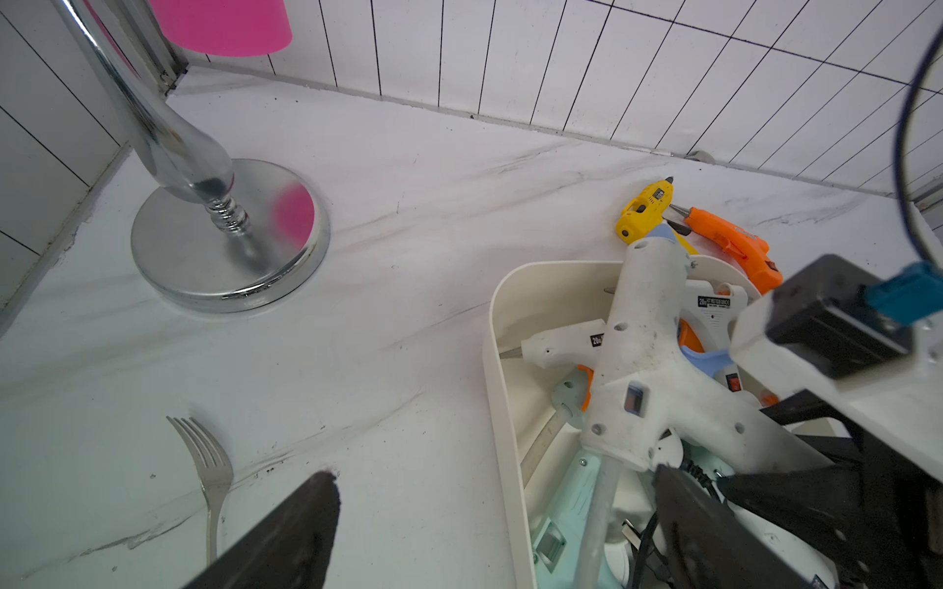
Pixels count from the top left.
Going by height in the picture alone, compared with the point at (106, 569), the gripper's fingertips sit higher.
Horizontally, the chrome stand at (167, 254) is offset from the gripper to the left.
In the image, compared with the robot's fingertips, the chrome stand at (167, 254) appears higher.
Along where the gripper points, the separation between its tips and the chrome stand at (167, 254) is 19 centimetres.
